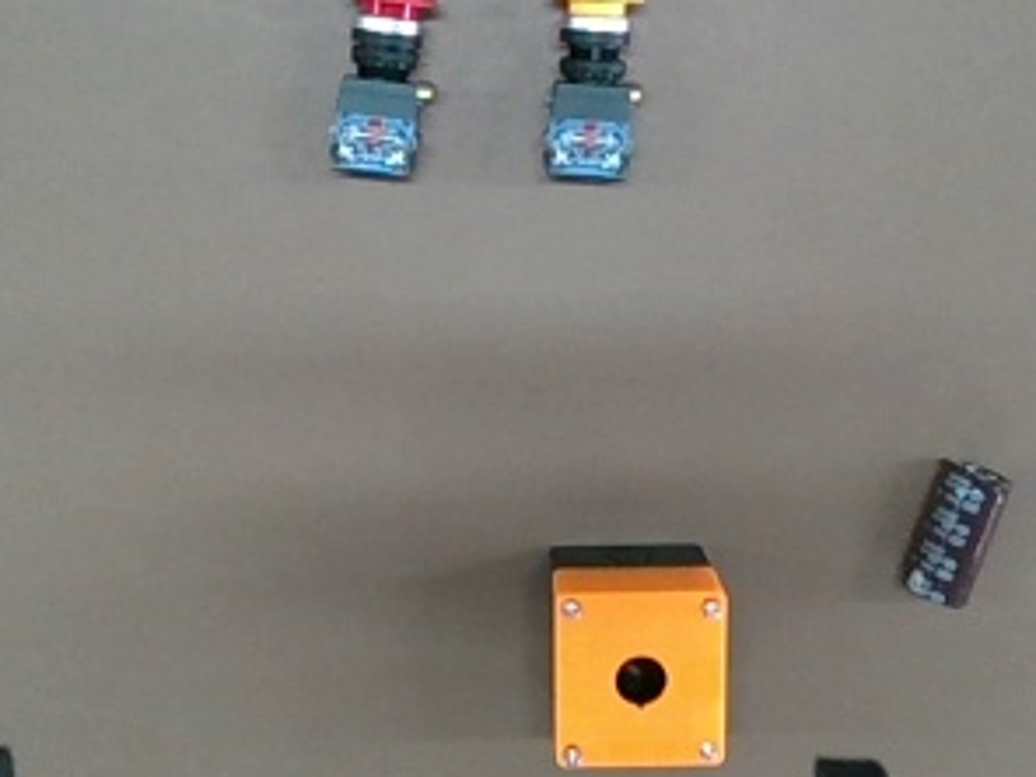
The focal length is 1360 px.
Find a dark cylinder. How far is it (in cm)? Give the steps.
Pixel: (953, 530)
Endpoints: (926, 601), (977, 467)
Size in the image = √((977 − 926)² + (601 − 467)²) = 143 px
True size ≈ 6.5 cm
Distance from the camera = focal length × true size ÷ size in the image = 1360 × 6.5 ÷ 143 = 61.8 cm
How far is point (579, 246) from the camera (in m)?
0.60
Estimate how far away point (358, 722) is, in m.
0.64
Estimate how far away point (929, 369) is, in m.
0.61
